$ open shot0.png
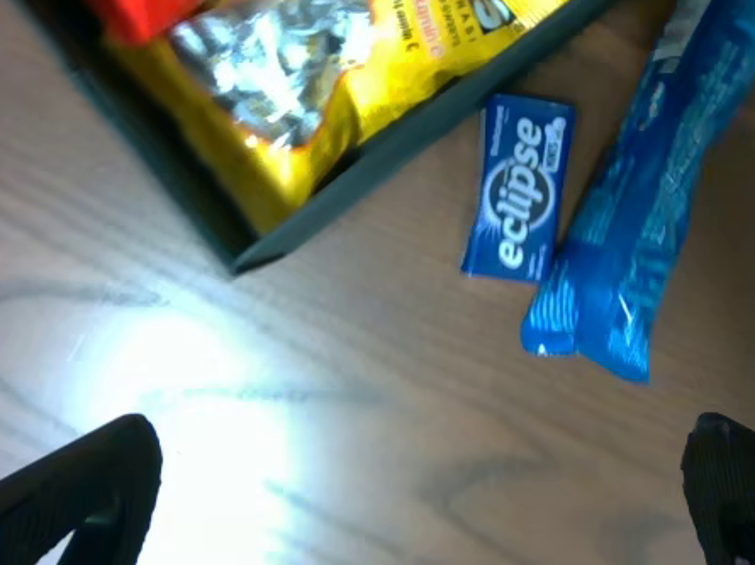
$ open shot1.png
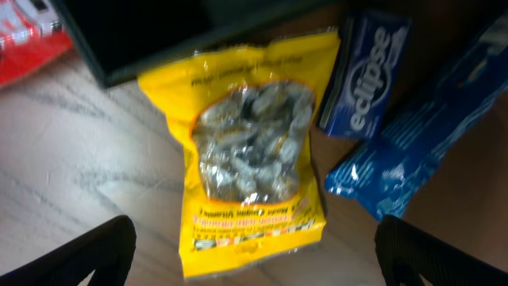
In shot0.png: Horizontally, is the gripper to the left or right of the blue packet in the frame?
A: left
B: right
A

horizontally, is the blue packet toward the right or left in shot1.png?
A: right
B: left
A

